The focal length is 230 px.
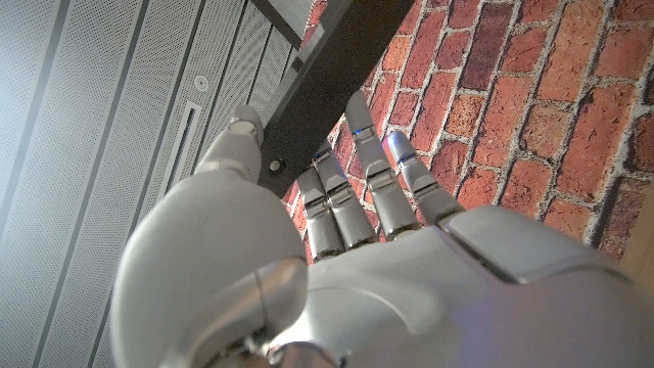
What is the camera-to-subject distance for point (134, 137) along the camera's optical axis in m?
1.057

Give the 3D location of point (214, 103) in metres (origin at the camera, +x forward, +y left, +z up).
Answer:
(1.284, 0.609, 0.448)

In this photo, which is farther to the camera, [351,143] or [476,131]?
[351,143]

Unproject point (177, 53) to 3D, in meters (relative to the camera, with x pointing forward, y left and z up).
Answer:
(1.094, 0.696, 0.603)

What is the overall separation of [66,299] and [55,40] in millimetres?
978

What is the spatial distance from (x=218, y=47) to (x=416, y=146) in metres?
1.201

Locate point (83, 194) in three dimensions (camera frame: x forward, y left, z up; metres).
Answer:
(0.976, 1.025, -0.018)

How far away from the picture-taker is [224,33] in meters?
1.230

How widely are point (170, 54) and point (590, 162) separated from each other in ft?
4.822

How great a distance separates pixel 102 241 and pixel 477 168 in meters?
1.494

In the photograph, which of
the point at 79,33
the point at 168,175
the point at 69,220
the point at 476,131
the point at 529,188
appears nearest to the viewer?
the point at 529,188

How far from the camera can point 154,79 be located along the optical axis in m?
1.056

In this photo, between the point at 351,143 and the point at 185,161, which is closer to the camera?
the point at 351,143

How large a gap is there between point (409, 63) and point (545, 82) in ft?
0.909

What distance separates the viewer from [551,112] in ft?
1.410

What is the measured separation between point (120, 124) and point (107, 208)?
0.358 meters

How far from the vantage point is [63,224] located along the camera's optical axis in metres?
0.954

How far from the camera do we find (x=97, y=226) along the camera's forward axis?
3.397ft

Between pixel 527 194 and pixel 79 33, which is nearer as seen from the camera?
pixel 527 194

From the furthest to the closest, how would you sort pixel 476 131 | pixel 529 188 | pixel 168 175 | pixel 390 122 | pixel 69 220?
pixel 168 175, pixel 69 220, pixel 390 122, pixel 476 131, pixel 529 188

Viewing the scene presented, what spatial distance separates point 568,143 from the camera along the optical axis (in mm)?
411

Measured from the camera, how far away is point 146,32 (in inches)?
39.10

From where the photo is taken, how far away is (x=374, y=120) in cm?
61.8
